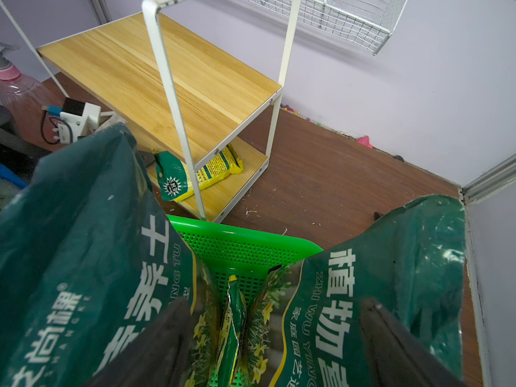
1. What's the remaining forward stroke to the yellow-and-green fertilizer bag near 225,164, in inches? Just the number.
14.5
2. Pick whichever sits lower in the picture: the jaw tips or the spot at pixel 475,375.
the spot at pixel 475,375
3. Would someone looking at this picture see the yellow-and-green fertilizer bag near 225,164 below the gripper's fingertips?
no
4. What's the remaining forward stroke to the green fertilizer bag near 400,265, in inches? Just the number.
1.2
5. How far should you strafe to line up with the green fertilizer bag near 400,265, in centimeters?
right: 7.1
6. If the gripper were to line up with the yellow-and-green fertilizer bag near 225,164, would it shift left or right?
left
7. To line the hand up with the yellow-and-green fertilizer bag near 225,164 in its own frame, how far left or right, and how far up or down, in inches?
left: 4.1 / down: 2.9
